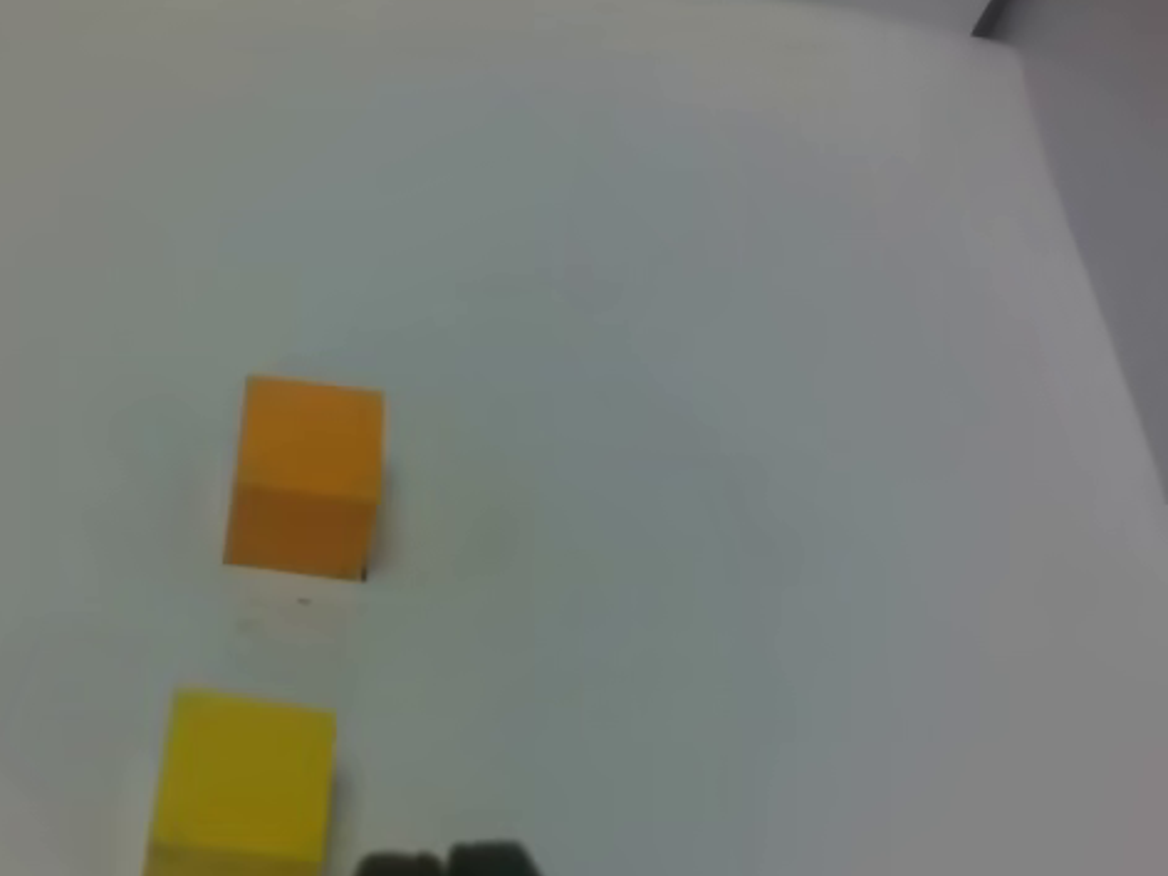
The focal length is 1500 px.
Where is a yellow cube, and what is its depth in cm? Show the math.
Position in the image: (241, 815)
Endpoints: (156, 795), (327, 823)
Size in pixels = sqrt((327 - 156)^2 + (823 - 795)^2) = 173 px
True size ≈ 4.1 cm
Distance = focal length * true size / size in pixels = 1500 * 4.1 / 173 = 35.5 cm
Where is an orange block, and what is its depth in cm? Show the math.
Position in the image: (308, 481)
Endpoints: (296, 570), (320, 384)
Size in pixels = sqrt((320 - 296)^2 + (570 - 384)^2) = 188 px
True size ≈ 5.5 cm
Distance = focal length * true size / size in pixels = 1500 * 5.5 / 188 = 43.9 cm
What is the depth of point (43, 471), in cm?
45.1
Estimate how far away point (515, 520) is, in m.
0.477
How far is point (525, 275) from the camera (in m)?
0.551
